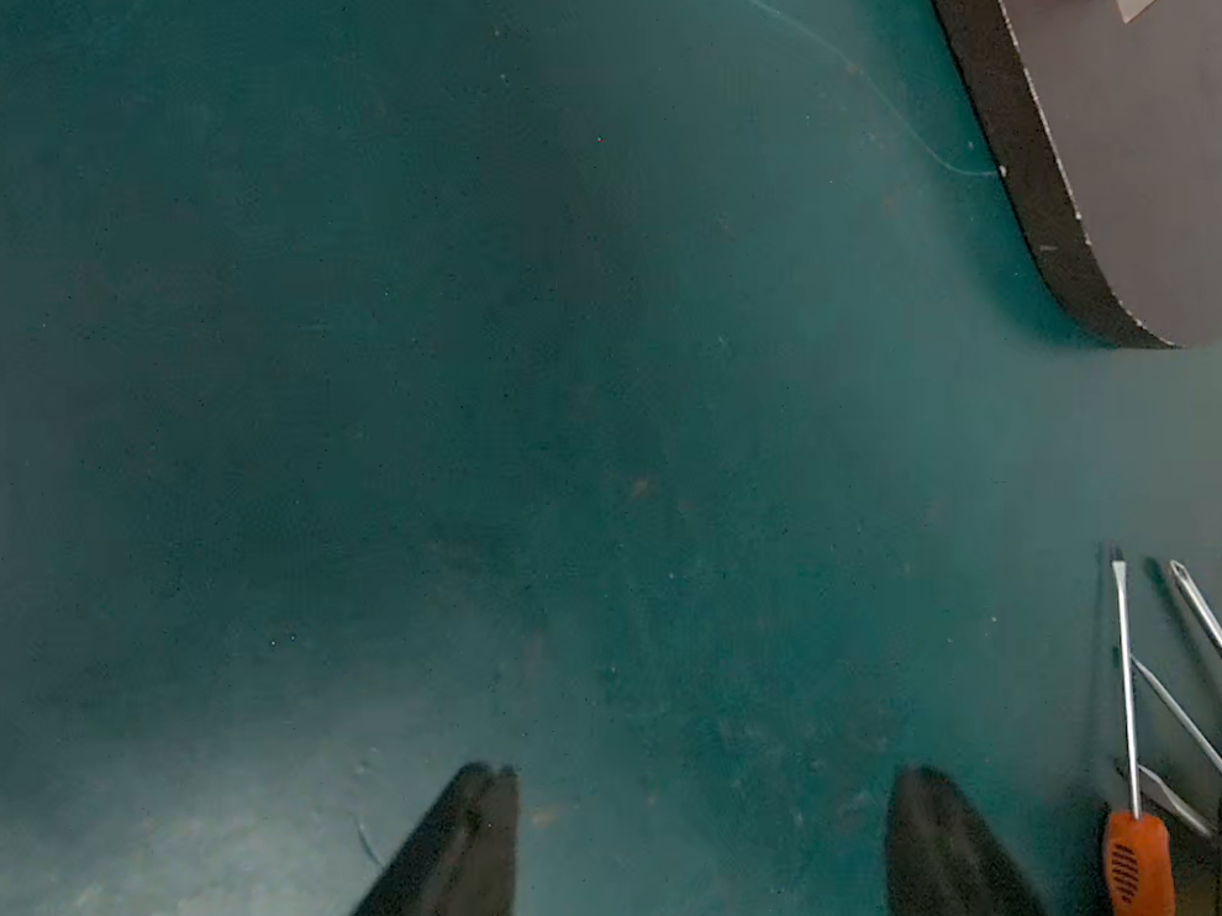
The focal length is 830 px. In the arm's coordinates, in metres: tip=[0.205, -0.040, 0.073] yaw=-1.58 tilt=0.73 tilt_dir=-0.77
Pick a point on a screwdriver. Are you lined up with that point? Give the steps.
Screwdriver: pixel (1141, 883)
Where the gripper would land if lowered vertically: (509, 657)
Offset right in the picture ~ 0.183 m
Offset up in the picture ~ -0.086 m
Picture right, in the arm's axes = (cos(yaw), sin(yaw)) = (cos(-1.58), sin(-1.58)) = (-0.009, -1.000)
Picture up, in the arm's axes = (-sin(yaw), cos(yaw)) = (1.000, -0.009)
Move = offset right * picture right + offset up * picture up = 0.183 * (-0.009, -1.000) + (-0.086) * (1.000, -0.009) = (-0.088, -0.182) m
Target = tip + move = (0.205, -0.040) + (-0.088, -0.182) = (0.117, -0.222) m
Length of the move = sqrt((-0.088)**2 + (-0.182)**2) = 0.202 m
Lined up (within 0.02 m)? 0.202 >= 0.02, so no
